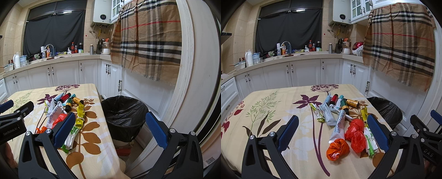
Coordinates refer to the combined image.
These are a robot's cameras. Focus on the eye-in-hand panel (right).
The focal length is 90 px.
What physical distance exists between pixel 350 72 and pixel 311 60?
562 millimetres

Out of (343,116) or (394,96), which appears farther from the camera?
(394,96)

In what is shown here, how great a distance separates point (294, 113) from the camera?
29.3 centimetres

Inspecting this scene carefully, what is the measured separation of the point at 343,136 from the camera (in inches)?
7.83

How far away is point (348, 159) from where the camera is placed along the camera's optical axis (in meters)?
0.151

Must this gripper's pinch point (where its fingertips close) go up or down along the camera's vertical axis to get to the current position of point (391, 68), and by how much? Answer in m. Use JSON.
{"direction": "up", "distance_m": 0.201}

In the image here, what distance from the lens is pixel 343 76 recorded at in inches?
51.16

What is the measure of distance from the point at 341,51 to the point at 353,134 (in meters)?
1.473

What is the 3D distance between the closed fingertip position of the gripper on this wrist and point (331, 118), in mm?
126

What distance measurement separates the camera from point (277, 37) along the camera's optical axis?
1.178 metres

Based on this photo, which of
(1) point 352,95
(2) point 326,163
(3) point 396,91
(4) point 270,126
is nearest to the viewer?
(2) point 326,163

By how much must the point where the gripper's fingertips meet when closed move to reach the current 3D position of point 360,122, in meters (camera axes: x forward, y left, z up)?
(0.079, -0.075, -0.046)

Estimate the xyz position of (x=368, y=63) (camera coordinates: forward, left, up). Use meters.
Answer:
(0.685, -0.319, 0.258)

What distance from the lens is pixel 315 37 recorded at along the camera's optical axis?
4.765ft

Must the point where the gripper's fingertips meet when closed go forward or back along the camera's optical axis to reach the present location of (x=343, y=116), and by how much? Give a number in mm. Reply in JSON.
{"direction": "forward", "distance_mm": 109}

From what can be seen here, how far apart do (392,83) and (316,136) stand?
2.035ft

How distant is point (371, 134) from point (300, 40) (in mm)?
1827

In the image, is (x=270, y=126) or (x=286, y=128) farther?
(x=270, y=126)

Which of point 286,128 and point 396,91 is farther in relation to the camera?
point 396,91

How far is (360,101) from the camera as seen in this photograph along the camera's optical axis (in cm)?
37.0

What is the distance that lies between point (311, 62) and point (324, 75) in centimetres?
29.2

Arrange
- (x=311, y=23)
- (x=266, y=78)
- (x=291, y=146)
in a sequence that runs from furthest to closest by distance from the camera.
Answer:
(x=311, y=23), (x=266, y=78), (x=291, y=146)

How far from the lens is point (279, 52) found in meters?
1.307

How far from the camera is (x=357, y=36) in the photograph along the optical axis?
50.40 inches

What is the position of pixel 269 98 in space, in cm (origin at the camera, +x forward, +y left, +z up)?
(37.4, 35.3, -3.1)

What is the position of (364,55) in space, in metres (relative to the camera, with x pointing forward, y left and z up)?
(0.649, -0.277, 0.326)

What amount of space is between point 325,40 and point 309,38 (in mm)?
330
